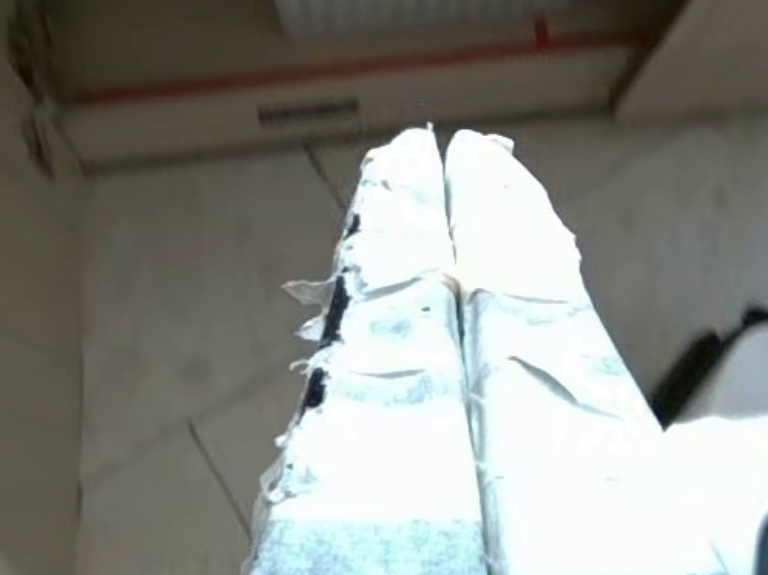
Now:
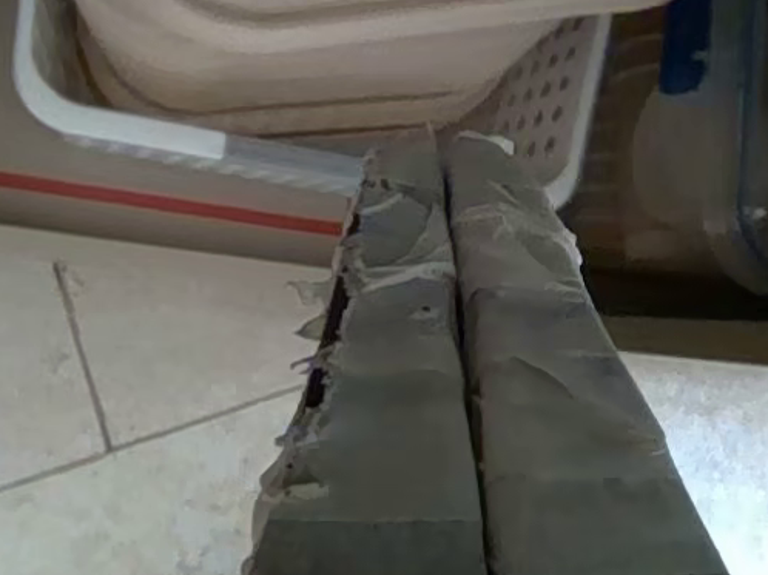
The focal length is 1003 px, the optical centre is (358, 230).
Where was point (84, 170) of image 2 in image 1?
[309, 51]
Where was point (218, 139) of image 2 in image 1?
out of view
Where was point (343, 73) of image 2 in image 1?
out of view
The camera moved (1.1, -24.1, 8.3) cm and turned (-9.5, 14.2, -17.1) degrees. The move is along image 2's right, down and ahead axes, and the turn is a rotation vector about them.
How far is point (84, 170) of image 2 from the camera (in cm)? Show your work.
In image 1: (309, 51)
Lens distortion: small
Corrected for the turn = (309, 51) rotated by (9.5, -14.2, 17.1) degrees = (134, -182)
Disparity in y = -182 - 170 = -352 px
Pixels from centre = -182 - 230 = -412 px
Depth = (focal length * move down - pixels from centre * move ahead) / disparity = (1003 * (-24.1) - (-412) * 8.3) / (-352) = (-24172.3 - (-3419.6)) / (-352) = -20752.7 / (-352) = 59.0 cm
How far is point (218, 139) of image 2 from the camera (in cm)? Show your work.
In image 1: out of view, so can't triangulate
Estimated depth ~ 41.8 cm
